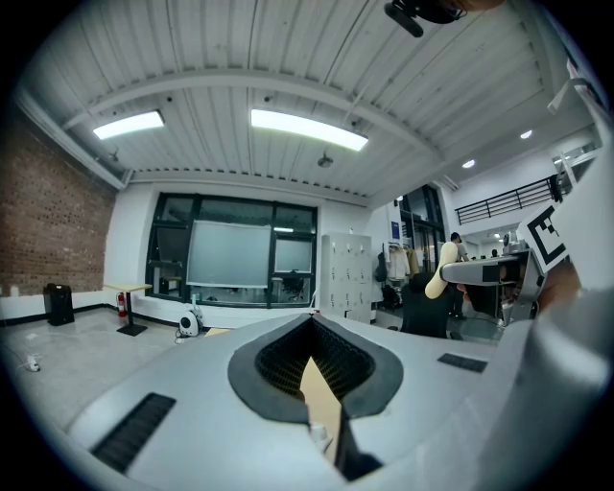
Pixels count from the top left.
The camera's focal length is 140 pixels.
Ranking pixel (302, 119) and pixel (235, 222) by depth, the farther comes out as pixel (235, 222).
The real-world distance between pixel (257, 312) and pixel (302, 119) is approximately 2.81 meters.
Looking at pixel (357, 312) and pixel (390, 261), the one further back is pixel (390, 261).
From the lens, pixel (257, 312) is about 2.38 meters away.
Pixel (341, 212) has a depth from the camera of 3.00 meters.
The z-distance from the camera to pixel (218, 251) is 2.44 meters.
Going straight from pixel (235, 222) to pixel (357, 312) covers 2.80 meters.
